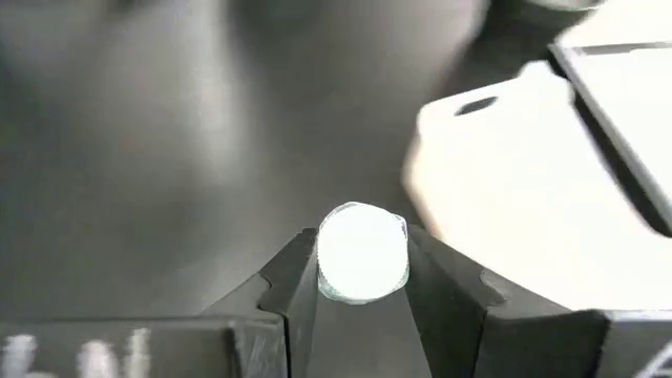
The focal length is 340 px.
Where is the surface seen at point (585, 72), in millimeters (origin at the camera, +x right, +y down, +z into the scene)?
(305, -137, 407)

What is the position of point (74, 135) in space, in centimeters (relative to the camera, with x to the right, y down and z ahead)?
(-24.2, -4.7, 31.2)

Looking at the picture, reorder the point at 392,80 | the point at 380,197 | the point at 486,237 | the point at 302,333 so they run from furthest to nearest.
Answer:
the point at 392,80 > the point at 380,197 > the point at 486,237 > the point at 302,333

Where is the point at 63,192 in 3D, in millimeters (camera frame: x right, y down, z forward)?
(-231, 5, 287)

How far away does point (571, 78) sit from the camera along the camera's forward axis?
405 millimetres

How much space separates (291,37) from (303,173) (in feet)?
0.596

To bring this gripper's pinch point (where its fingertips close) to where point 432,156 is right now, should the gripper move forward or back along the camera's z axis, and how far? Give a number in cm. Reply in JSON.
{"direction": "forward", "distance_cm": 16.8}

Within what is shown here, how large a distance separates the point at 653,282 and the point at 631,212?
5.6 centimetres

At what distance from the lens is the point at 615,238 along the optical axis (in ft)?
0.957

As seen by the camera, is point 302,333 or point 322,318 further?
point 322,318

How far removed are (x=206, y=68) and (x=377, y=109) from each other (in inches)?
7.41

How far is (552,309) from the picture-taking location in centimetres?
5.9

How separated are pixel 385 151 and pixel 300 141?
85mm

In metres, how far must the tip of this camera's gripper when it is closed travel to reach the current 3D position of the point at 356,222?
0.017

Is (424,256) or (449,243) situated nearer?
(424,256)

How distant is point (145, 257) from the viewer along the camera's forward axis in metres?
0.270

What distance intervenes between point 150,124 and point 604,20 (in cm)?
59.2

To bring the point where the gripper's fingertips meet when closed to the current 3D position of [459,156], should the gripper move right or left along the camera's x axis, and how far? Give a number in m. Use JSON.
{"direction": "right", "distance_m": 0.083}

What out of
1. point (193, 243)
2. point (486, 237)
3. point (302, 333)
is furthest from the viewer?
point (193, 243)

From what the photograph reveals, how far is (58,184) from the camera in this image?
290 mm

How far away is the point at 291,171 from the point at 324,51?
16.2cm

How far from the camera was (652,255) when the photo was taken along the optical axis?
265mm

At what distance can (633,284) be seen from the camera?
0.269m

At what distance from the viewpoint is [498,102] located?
1.012 feet

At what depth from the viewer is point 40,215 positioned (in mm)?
277

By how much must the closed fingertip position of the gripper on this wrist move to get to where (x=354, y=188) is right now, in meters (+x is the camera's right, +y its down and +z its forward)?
(0.008, -0.017, 0.207)

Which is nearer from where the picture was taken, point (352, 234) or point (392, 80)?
point (352, 234)
